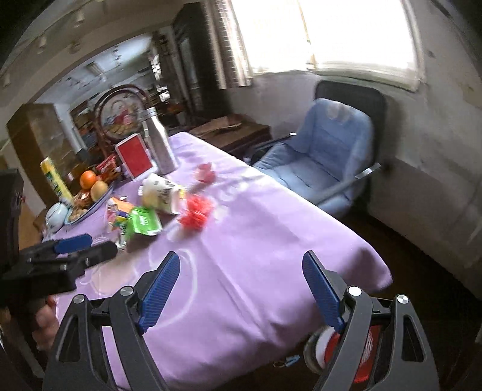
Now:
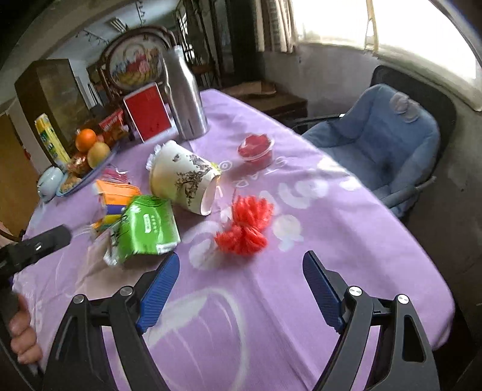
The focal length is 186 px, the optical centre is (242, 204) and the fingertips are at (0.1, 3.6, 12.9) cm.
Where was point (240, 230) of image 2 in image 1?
[191, 213]
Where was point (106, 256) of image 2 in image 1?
[117, 244]
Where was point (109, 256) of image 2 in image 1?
[119, 243]
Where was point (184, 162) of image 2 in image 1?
[161, 184]
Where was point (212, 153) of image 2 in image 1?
[180, 180]
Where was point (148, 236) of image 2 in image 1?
[143, 226]
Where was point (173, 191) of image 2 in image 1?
[156, 201]
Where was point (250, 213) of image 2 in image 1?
[195, 204]
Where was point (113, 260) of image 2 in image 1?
[122, 243]
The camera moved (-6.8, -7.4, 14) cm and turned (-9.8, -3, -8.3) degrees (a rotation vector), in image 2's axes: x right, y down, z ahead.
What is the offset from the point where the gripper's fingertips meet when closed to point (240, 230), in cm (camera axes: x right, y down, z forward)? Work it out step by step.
Same point in image 1: (191, 213)
Lens distortion: small
Without the rotation = (191, 213) rotated by (9.8, 3, 8.3) degrees = (202, 174)
Parallax in y = 174 - 230 = -56 px
Pixels from centre = 174 - 204 = -30 px
Depth = (focal length * move down - pixels from centre * move ahead) / parallax = (186 * (-7.4) - (-30) * 14) / (-56) = (-1376.4 - (-420)) / (-56) = -956.4 / (-56) = 17.1 cm
Right of the camera = (x - centre x) * depth / focal length = (240 - 242) * 17.1 / 186 = -0.2 cm
Down from the camera = (y - centre y) * depth / focal length = (230 - 204) * 17.1 / 186 = 2.4 cm
Offset = (right, down, depth) - fingertips = (-0.2, 2.4, 17.1) - (0.1, 3.6, 12.9) = (-0.3, -1.2, 4.2) cm
Would the fingertips close on that exact spot? no
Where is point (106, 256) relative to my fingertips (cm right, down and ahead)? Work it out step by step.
Same point in image 1: (117, 244)
Lens distortion: too large to triangulate
Estimated depth ~ 17.4 cm
Right of the camera ~ -16.5 cm
Down from the camera ~ 6.3 cm
Offset = (right, down, depth) - fingertips = (-16.5, 6.3, 17.4) - (0.1, 3.6, 12.9) = (-16.6, 2.7, 4.5) cm
Would the fingertips close on that exact spot? no
